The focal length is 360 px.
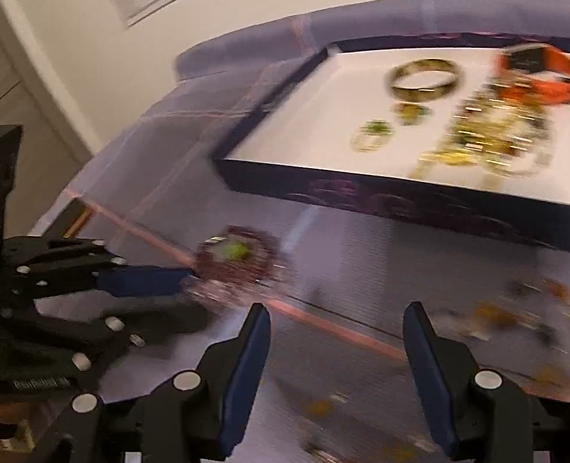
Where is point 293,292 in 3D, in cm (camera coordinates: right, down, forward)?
(0.4, 3.1, 18.1)

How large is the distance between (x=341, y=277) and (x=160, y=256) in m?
0.14

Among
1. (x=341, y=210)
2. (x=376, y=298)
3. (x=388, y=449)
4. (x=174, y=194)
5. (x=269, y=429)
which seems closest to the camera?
(x=388, y=449)

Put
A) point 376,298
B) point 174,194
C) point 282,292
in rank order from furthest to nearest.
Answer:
point 174,194 > point 282,292 > point 376,298

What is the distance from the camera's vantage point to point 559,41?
187 millimetres

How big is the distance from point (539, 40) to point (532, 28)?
0.250 ft

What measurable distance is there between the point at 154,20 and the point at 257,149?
54.4 cm

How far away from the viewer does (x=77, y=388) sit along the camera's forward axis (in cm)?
12.0

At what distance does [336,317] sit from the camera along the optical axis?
16.1cm

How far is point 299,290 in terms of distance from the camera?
0.18 meters

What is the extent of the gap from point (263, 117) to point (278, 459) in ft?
0.80

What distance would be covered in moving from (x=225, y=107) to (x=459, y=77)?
0.25m

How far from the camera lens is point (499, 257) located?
141 mm

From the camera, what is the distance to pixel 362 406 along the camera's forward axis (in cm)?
12.8

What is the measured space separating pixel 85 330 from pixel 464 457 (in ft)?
0.50

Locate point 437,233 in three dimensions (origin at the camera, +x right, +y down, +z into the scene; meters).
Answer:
(0.075, 0.001, 0.166)

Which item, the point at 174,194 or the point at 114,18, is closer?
the point at 174,194

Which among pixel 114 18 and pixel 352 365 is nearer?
pixel 352 365

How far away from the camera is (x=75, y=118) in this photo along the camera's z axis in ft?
4.12

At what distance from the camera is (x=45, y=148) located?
1212 millimetres

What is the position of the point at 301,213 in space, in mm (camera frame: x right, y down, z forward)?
(10, -11, 218)

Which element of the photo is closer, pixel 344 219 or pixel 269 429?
pixel 269 429

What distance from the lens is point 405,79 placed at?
272 millimetres
